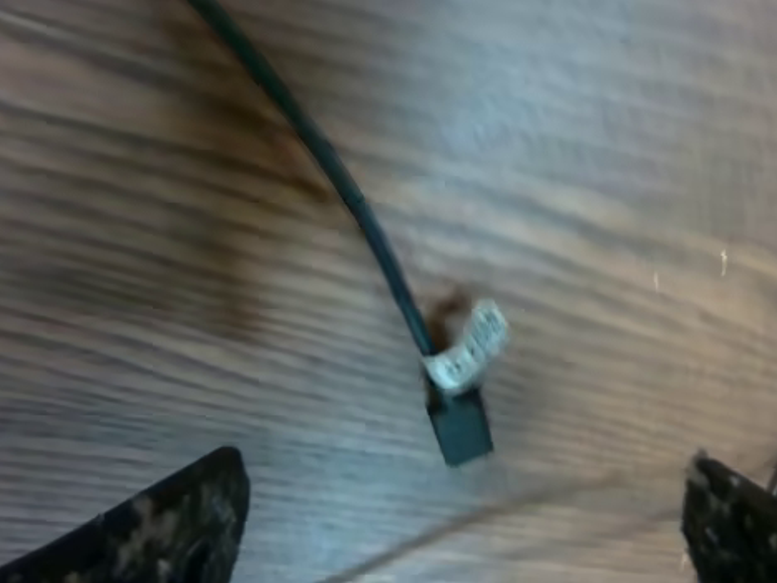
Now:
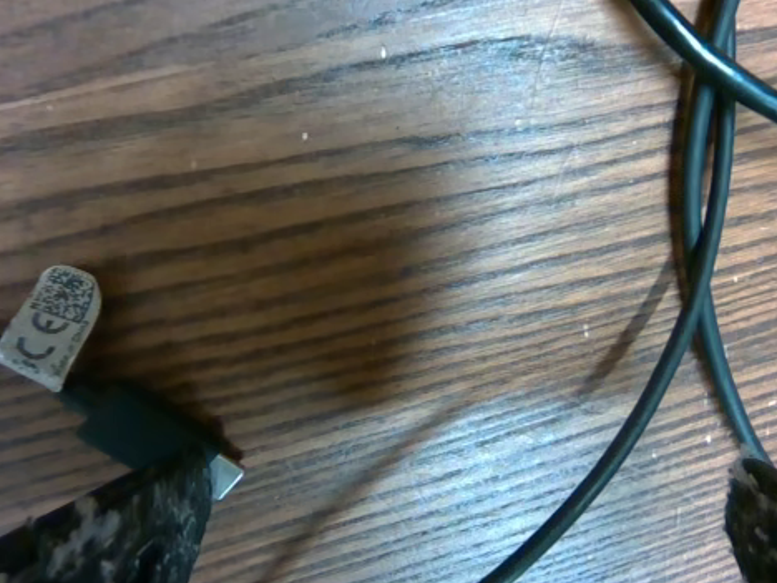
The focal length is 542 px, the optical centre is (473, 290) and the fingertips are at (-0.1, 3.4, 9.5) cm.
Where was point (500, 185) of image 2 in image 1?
[727, 362]
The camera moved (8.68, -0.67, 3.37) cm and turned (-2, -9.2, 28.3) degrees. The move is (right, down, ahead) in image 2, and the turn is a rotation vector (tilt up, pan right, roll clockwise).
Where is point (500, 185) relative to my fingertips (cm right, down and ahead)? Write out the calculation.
In image 1: (727, 362)
Lens distortion: small
Without the rotation = (727, 362) rotated by (2, 9.2, -28.3) degrees = (839, 186)
Shift in x = 839 - 500 = 339 px
Pixels from centre = 839 - 473 = 366 px
Depth = (focal length * move right - pixels from centre * move ahead) / shift = (542 * 8.68 - 366 * 3.37) / 339 = (4704.56 - 1233.42) / 339 = 3471.14 / 339 = 10.2 cm
Right of the camera = (x - centre x) * depth / focal length = (500 - 473) * 10.2 / 542 = 0.5 cm
Down from the camera = (y - centre y) * depth / focal length = (185 - 290) * 10.2 / 542 = -2.0 cm
From the fingertips = (right, down, depth) - fingertips = (0.5, -2.0, 10.2) - (-0.1, 3.4, 9.5) = (0.6, -5.4, 0.7) cm
Would closing now pinch that exact spot? no
